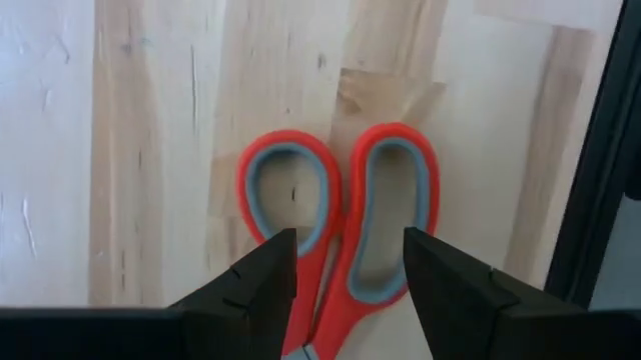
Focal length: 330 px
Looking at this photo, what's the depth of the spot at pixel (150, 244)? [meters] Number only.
0.133

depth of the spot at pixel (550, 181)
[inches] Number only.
5.2

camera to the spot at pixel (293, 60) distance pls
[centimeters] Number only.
12.1

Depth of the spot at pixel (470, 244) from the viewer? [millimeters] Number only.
136

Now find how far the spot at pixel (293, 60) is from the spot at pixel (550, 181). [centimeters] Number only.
11.4

